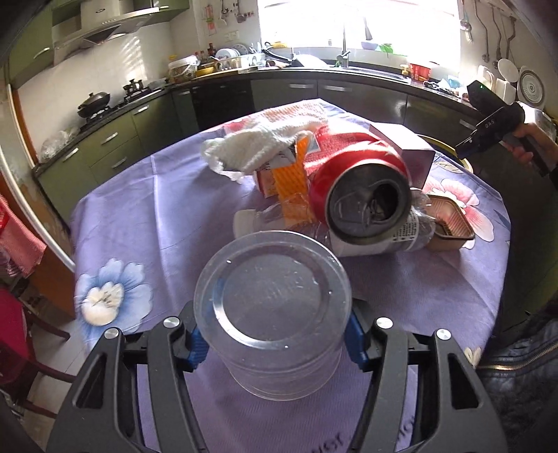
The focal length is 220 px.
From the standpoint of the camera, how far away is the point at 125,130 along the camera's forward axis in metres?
1.196

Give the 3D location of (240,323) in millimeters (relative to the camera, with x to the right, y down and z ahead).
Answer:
(-14, 36, 75)

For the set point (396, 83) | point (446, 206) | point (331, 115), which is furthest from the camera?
point (396, 83)

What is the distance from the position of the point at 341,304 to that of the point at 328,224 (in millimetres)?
53

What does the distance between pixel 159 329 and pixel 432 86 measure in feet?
3.786

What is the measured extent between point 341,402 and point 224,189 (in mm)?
274

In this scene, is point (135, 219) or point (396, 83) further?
point (396, 83)

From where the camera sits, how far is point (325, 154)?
145 millimetres

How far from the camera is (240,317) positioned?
7.7 cm

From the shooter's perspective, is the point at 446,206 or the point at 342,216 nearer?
the point at 342,216

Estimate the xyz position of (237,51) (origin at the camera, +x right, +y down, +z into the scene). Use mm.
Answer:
(-319, -1425, 1268)

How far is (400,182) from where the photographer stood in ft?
0.339

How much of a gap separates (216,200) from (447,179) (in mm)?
368

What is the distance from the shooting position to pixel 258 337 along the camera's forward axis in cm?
7.2

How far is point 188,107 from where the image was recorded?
1.376 metres

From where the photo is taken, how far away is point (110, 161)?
1.196m

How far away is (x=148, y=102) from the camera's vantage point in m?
1.245

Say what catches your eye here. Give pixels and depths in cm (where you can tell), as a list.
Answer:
- clear plastic bottle (401, 237)
- white knitted cloth (265, 146): 16.7 cm
- brown foil tray (450, 223): 20.0 cm
- red soda can (352, 184): 10.9 cm
- clear plastic tub (272, 313)
- purple box (408, 146): 18.6 cm
